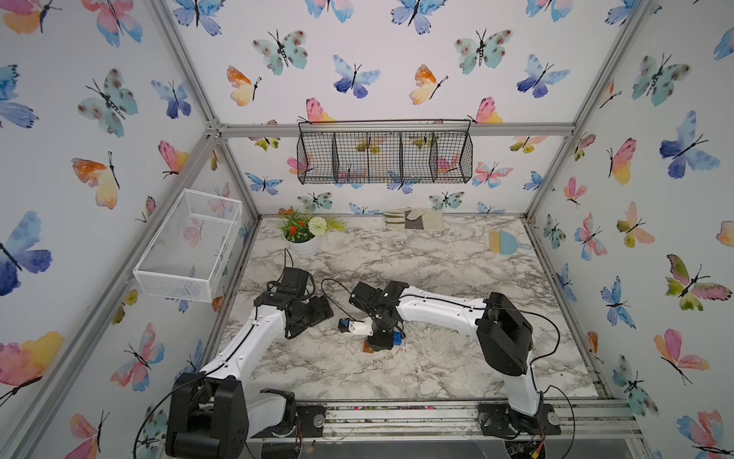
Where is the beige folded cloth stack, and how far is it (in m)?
(430, 219), 1.226 m
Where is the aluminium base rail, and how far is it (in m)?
(407, 422), 0.764 m
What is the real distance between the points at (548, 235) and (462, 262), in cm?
38.7
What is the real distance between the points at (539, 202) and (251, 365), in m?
1.186
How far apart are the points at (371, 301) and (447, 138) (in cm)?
61.0
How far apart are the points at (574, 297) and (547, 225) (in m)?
0.302
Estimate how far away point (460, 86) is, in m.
0.869
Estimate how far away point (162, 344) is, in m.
0.757
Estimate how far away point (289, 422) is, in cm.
67.0
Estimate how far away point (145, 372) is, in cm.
69.6
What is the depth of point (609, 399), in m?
0.827
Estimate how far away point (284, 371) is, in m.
0.839
